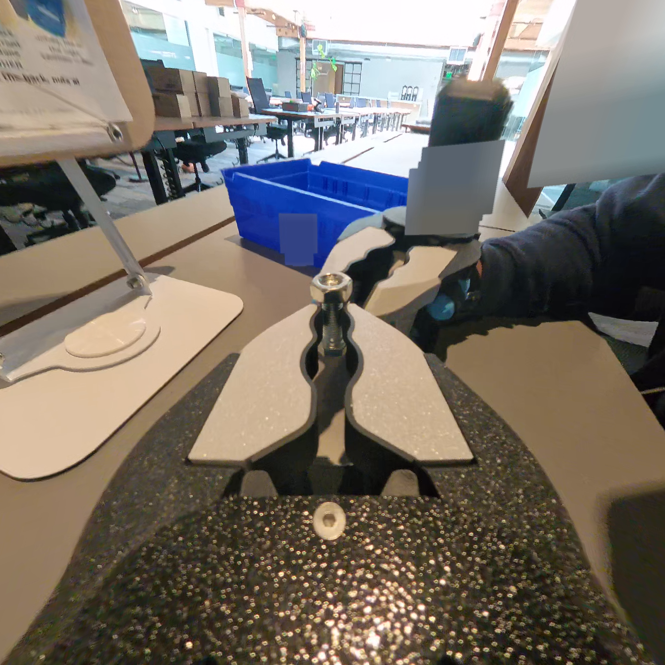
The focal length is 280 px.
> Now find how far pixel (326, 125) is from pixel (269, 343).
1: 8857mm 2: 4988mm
2
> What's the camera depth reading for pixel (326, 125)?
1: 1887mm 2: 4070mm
2
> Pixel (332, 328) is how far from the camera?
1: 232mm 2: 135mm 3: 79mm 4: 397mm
2
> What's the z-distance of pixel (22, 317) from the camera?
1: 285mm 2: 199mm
1
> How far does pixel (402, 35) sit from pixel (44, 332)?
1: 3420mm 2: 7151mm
2
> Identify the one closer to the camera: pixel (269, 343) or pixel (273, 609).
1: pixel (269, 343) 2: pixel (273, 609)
2
